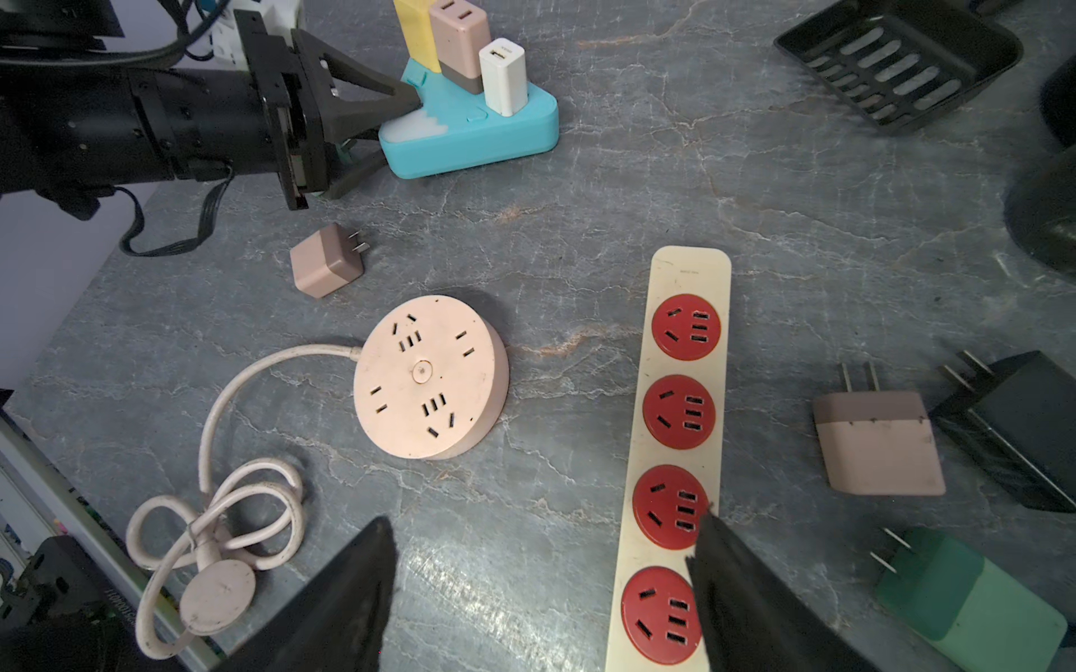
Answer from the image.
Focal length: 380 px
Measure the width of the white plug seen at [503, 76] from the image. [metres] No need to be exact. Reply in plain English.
The estimated width of the white plug seen at [503, 76] is 0.03 metres.
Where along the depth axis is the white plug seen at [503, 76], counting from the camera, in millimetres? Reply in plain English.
The distance from the camera to the white plug seen at [503, 76] is 251 millimetres.
